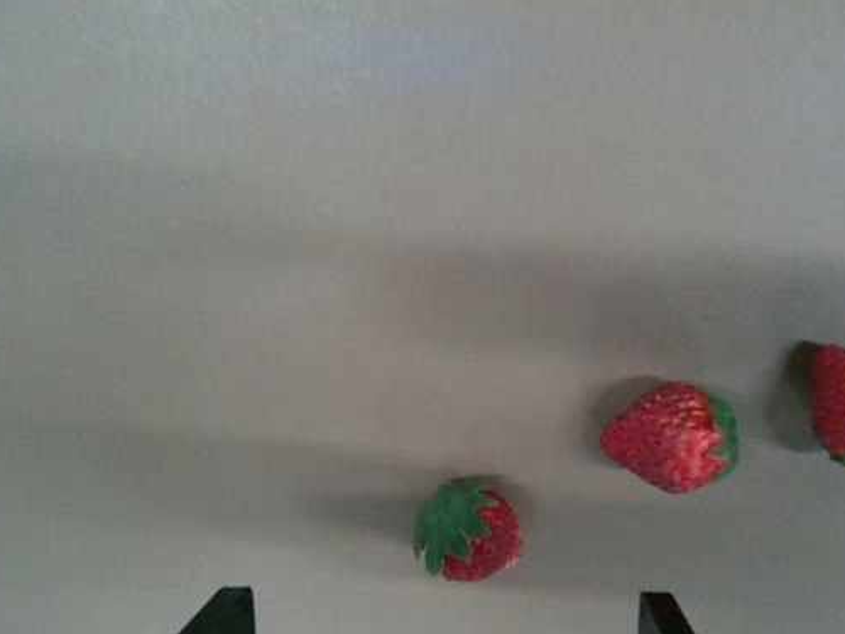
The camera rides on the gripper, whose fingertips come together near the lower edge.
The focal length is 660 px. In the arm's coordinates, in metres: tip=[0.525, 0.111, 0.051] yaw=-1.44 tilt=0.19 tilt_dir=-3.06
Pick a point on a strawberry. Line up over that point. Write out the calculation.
Strawberry: at (673, 440)
Spot straight below the gripper: (458, 546)
Error right in the picture ≈ 0.061 m
Error up in the picture ≈ 0.031 m
Picture right, in the arm's axes = (cos(yaw), sin(yaw)) = (cos(-1.44), sin(-1.44)) = (0.130, -0.991)
Picture up, in the arm's axes = (-sin(yaw), cos(yaw)) = (0.991, 0.130)
Move = error right × picture right + error up × picture up = 0.061 × (0.130, -0.991) + 0.031 × (0.991, 0.130) = (0.039, -0.056) m
New position = tip + move = (0.525, 0.111) + (0.039, -0.056) = (0.564, 0.055) m
Distance to move = √(0.039² + (-0.056)²) = 0.068 m
Lined up before the move (within 0.02 m)? 0.068 ≥ 0.02, so no
